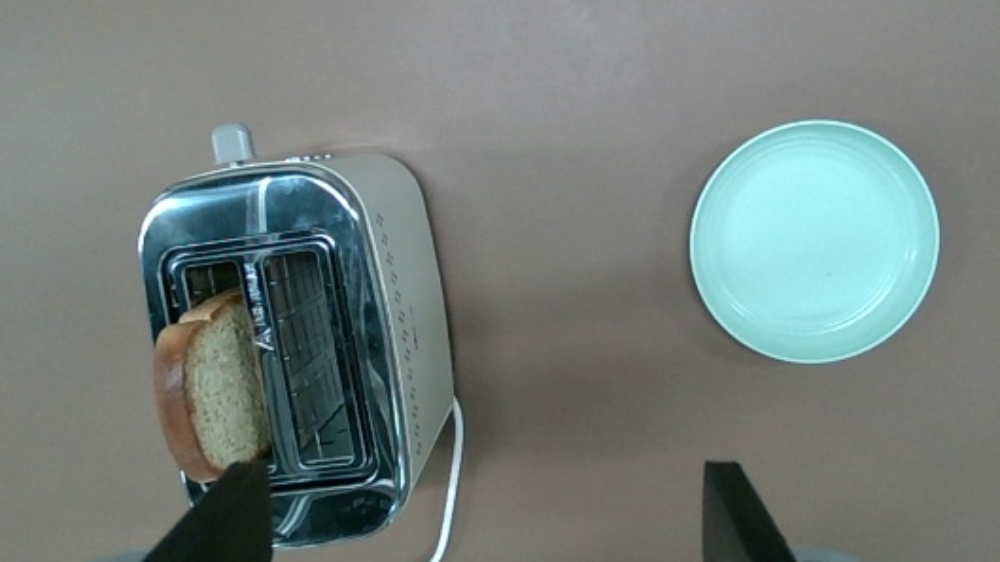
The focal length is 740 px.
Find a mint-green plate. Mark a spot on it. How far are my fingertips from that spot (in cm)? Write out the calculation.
Where the fingertips would meet: at (491, 476), depth ≈ 16.4 cm
Mint-green plate: at (815, 228), depth ≈ 60.4 cm
Ahead = object depth - fingertip depth = 60.4 - 16.4 = 44.0 cm
Right of the fingertips ≈ 24.1 cm
Down from the fingertips ≈ -3.9 cm
Distance = √(ahead² + right² + down²) = √(44.0² + 24.1² + (-3.9)²) = 50.3 cm
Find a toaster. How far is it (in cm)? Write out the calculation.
Position in the image: (324, 239)
Edge pixels: (271, 161), (334, 540)
Span in pixels = √((334 - 271)² + (540 - 161)²) = 384 px
True span ≈ 24.5 cm
Depth = focal length · true span / span in pixels = 740 · 24.5 / 384 = 47.2 cm
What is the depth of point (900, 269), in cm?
60.1
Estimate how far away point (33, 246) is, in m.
0.655
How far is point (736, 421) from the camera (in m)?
0.631
